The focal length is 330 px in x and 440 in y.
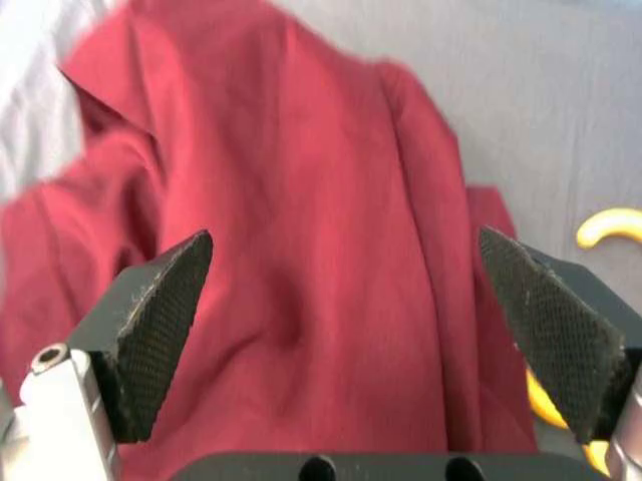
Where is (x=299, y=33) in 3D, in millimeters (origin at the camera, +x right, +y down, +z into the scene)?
(-13, -114, 235)

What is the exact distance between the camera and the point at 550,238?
0.206 meters

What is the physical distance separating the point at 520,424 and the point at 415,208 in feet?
0.354

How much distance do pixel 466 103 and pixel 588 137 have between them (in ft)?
0.261

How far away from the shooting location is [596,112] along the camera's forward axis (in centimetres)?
22.0

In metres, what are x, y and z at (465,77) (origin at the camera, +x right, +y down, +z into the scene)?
(0.109, -0.091, 0.238)

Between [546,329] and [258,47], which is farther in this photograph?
[258,47]

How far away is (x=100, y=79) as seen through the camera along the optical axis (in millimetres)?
230

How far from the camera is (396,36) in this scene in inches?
9.94

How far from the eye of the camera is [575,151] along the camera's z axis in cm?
21.5

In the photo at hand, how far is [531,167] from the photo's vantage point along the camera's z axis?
21.7cm

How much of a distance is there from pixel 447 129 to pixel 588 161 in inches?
3.72

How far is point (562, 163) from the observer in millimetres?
215

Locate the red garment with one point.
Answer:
(291, 291)

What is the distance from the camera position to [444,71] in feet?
0.792

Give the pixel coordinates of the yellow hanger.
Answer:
(612,227)

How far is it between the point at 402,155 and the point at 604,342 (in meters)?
0.158

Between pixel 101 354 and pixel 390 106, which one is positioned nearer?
pixel 101 354
